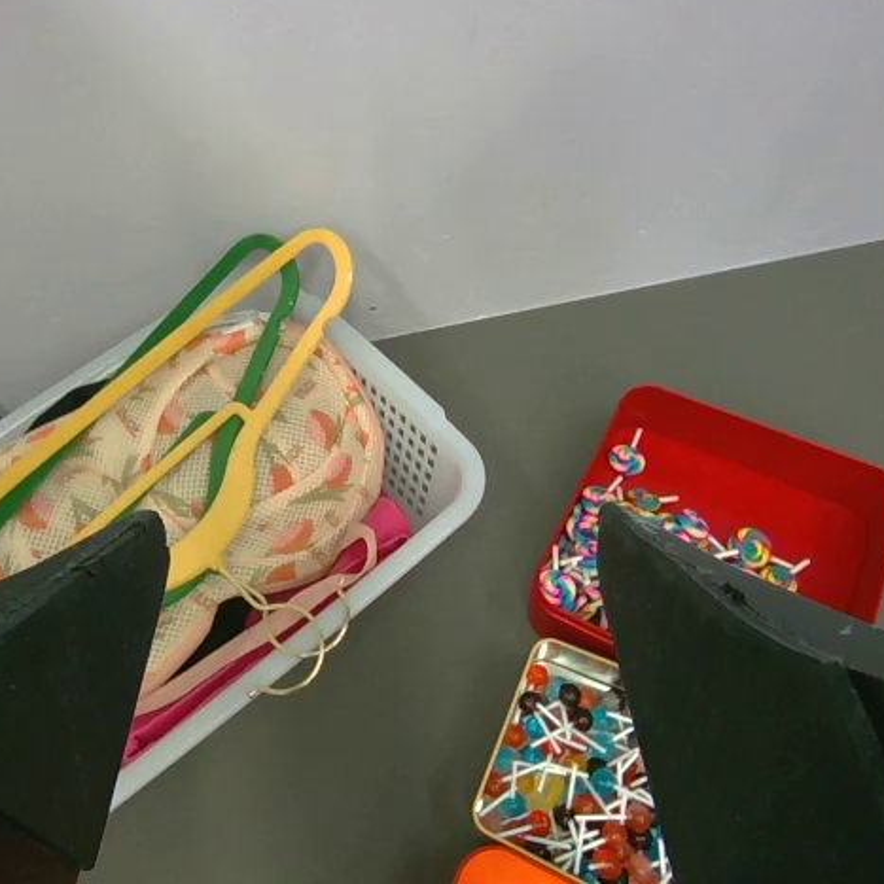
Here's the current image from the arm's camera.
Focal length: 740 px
Input: Depth reading at the white basket near (440, 459)?
(a) 973 millimeters
(b) 469 millimeters
(c) 227 millimeters
(d) 2016 millimeters
Output: (b) 469 millimeters
Input: if the hand moves 40 millimeters straight ahead, does it still fall short of the tin near (576, 758)
(a) No
(b) Yes
Output: (b) Yes
Input: Horizontal alignment with the white basket near (440, 459) requires moving which way, left or right?
(a) right
(b) left
Output: (a) right
